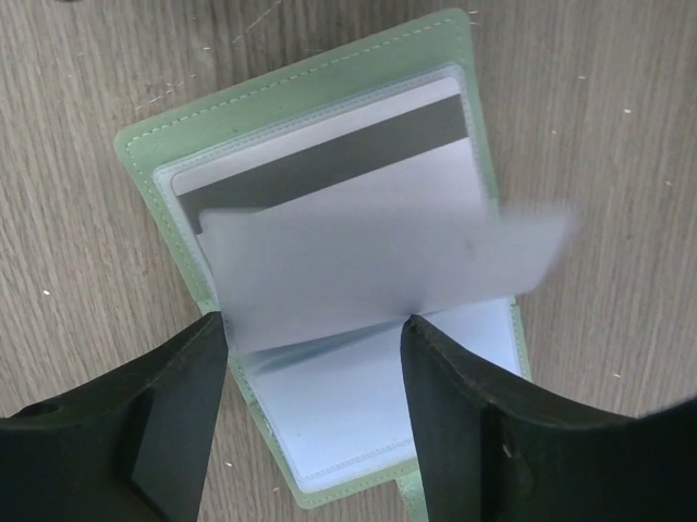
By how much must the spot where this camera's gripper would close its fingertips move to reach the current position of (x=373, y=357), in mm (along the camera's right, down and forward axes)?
(20, 13, 12)

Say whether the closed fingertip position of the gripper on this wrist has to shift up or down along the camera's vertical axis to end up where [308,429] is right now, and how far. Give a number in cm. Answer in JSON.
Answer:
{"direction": "down", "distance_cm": 4.1}

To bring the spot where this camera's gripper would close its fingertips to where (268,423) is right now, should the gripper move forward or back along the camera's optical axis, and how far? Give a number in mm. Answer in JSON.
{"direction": "forward", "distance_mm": 19}

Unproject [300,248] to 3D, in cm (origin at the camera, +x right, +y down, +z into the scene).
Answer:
(-1.5, -0.4, 14.3)

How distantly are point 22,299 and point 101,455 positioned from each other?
0.109 m

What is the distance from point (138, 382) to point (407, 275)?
0.090 meters

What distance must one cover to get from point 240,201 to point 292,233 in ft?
0.059

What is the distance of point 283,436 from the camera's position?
0.168m

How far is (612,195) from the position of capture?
0.557 feet

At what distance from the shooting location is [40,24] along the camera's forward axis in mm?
120

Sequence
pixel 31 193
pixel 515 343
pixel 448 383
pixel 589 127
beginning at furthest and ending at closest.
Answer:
pixel 515 343, pixel 589 127, pixel 31 193, pixel 448 383

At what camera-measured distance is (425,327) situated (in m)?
0.129

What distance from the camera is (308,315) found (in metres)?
0.151

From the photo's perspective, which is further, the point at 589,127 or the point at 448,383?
the point at 589,127

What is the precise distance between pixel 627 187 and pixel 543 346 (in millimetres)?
65

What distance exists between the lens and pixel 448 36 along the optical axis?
5.49 inches

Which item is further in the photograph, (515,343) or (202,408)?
(515,343)

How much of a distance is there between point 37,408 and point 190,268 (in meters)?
0.076

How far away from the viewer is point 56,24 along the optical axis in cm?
12.1

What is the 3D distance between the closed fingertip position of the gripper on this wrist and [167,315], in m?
0.049

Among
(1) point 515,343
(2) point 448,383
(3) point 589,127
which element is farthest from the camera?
(1) point 515,343

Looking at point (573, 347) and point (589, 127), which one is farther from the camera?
point (573, 347)

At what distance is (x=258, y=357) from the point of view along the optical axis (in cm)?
15.4

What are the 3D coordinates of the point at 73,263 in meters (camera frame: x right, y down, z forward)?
(-0.087, 0.001, 0.143)

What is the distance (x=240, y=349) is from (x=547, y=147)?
12.1 cm

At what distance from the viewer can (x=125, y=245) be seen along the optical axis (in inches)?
5.67

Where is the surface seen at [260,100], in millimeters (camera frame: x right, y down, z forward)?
(-25, -46, 133)
